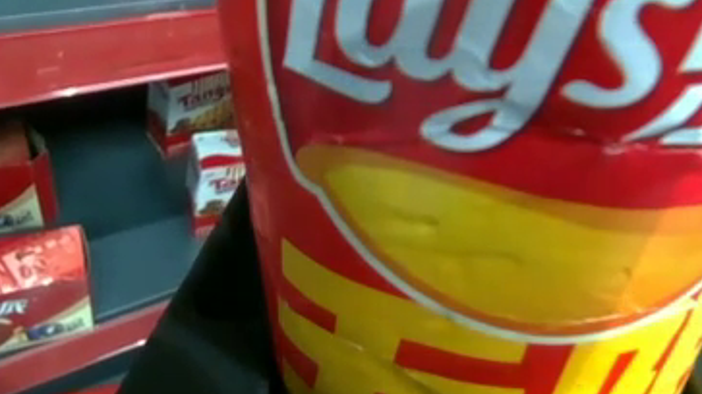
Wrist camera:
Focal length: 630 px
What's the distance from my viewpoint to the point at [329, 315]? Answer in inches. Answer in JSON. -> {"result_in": 2.7}
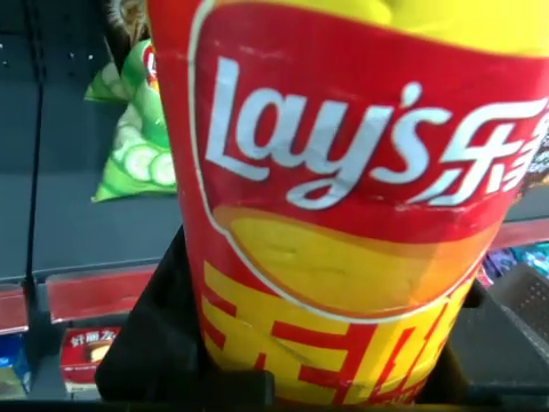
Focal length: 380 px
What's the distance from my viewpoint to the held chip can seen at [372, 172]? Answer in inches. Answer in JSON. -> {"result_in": 1.9}
